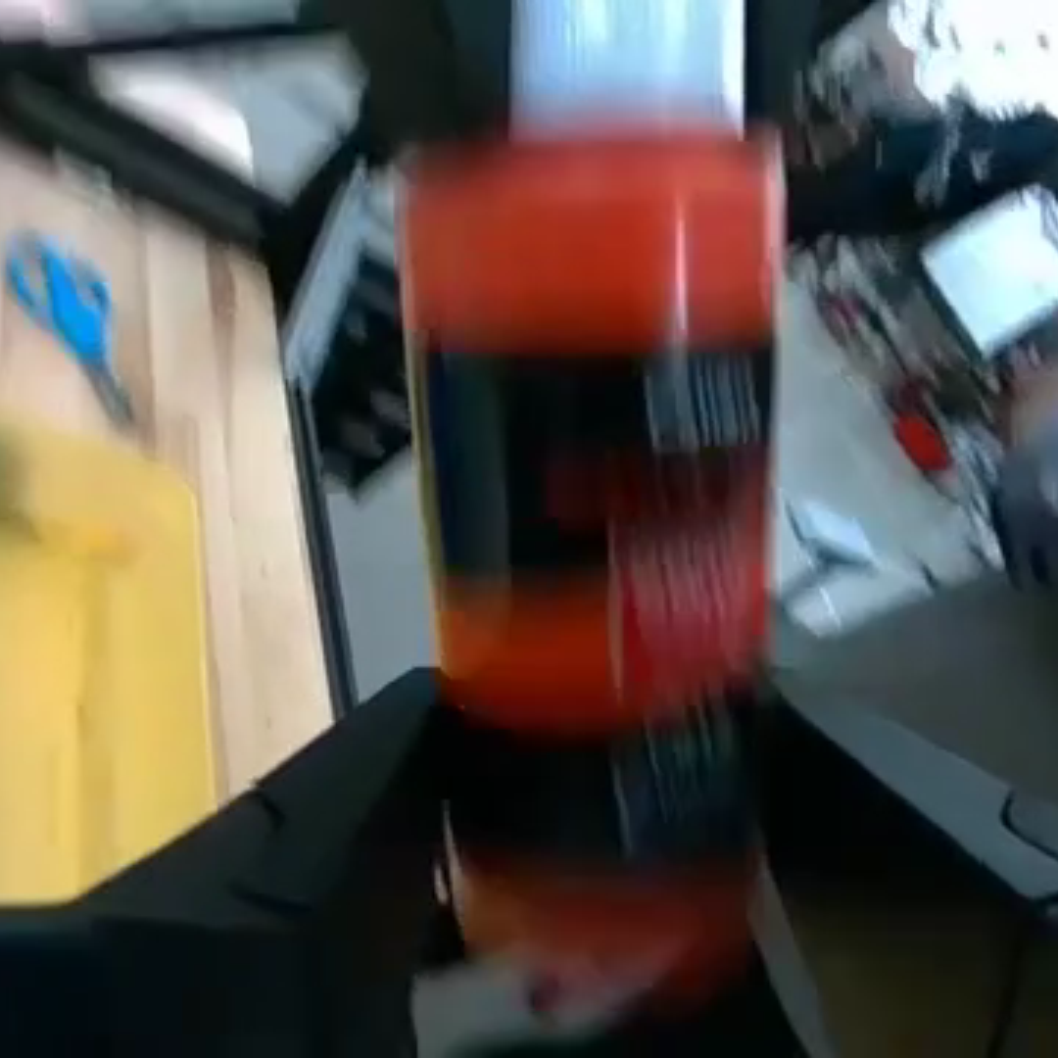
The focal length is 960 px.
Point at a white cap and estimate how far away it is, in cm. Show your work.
Position in the image: (618, 60)
Opposite edges: (512, 66), (742, 66)
Span in pixels = 742 - 512 = 230 px
True span ≈ 1.9 cm
Distance = focal length × true span / span in pixels = 960 × 1.9 / 230 = 7.9 cm
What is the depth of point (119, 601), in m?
0.447
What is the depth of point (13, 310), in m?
0.505
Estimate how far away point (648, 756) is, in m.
0.083
